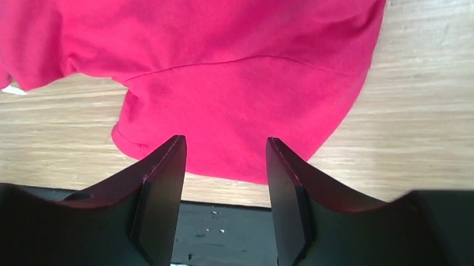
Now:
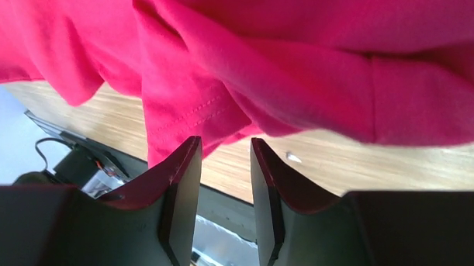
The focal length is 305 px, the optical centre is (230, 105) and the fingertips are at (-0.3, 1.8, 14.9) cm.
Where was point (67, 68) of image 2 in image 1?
[33, 50]
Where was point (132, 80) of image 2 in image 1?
[109, 60]
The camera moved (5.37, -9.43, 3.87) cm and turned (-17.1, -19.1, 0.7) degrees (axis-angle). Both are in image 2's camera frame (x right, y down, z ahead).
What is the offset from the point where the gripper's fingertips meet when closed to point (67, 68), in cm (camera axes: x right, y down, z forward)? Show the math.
Same point in image 1: (33, 50)
Lens distortion: small
Without the rotation = (33, 50) rotated by (17.1, 19.1, -0.7) degrees = (143, -35)
Shift in y = -35 - 68 = -103 px
Pixels from centre = -35 - 105 = -140 px
Depth = (focal length × move down - pixels from centre × move ahead) / shift = (305 × (-9.43) - (-140) × 3.87) / (-103) = (-2876.15 - (-541.8)) / (-103) = -2334.35 / (-103) = 22.7 cm
Right of the camera = (x - centre x) × depth / focal length = (67 - 230) × 22.7 / 305 = -12.1 cm
Down from the camera = (y - centre y) × depth / focal length = (68 - 105) × 22.7 / 305 = -2.8 cm
From the fingertips = (right, down, depth) - fingertips = (-12.1, -2.8, 22.7) - (-0.3, 1.8, 14.9) = (-11.8, -4.6, 7.8) cm
If I closed now, would that point be between the fingertips? no
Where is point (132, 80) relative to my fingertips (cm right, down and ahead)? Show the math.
Same point in image 1: (109, 60)
Lens distortion: small
Without the rotation = (109, 60) rotated by (17.1, 19.1, -0.7) degrees = (210, -33)
Shift in y = -33 - 80 = -113 px
Pixels from centre = -33 - 105 = -138 px
Depth = (focal length × move down - pixels from centre × move ahead) / shift = (305 × (-9.43) - (-138) × 3.87) / (-113) = (-2876.15 - (-534.06)) / (-113) = -2342.09 / (-113) = 20.7 cm
Right of the camera = (x - centre x) × depth / focal length = (132 - 230) × 20.7 / 305 = -6.7 cm
Down from the camera = (y - centre y) × depth / focal length = (80 - 105) × 20.7 / 305 = -1.7 cm
From the fingertips = (right, down, depth) - fingertips = (-6.7, -1.7, 20.7) - (-0.3, 1.8, 14.9) = (-6.4, -3.5, 5.8) cm
If I closed now, would that point be between the fingertips? no
